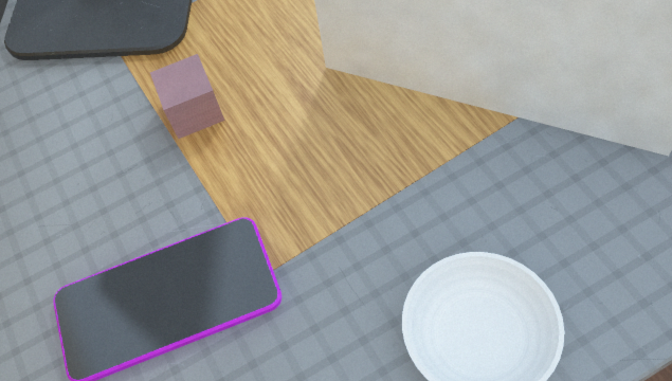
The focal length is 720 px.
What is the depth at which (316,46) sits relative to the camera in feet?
1.992

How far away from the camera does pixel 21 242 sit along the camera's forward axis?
54.3cm

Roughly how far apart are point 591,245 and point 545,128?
0.097 m

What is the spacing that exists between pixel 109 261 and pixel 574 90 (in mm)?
354

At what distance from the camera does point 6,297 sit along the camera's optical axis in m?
0.521

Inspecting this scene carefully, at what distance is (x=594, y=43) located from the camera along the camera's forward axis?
460 mm

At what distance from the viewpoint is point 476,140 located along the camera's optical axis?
0.548m

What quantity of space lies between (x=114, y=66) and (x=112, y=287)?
0.701ft

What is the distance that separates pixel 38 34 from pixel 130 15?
8.6 cm

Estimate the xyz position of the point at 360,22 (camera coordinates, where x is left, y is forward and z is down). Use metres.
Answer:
(-0.018, 0.529, -0.123)

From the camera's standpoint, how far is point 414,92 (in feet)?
1.884

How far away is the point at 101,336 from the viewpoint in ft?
1.608

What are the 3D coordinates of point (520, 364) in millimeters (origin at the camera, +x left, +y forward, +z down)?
(-115, 460, 109)

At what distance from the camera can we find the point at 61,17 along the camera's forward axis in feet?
2.100

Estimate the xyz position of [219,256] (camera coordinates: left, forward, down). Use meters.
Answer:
(0.083, 0.511, 0.047)

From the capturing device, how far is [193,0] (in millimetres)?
649

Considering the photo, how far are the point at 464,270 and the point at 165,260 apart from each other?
0.209m
